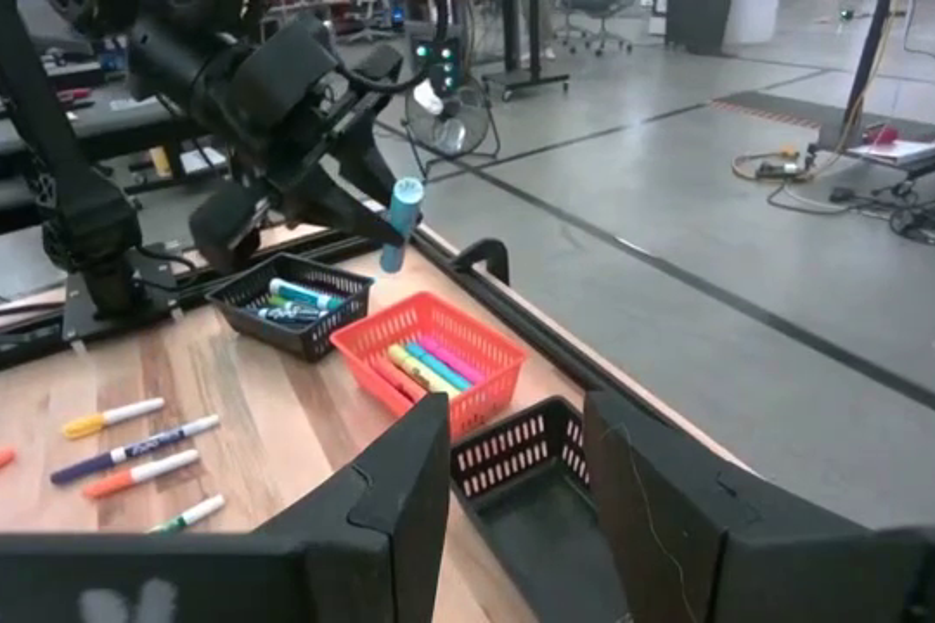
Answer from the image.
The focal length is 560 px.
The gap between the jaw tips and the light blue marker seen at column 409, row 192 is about 275 millimeters.
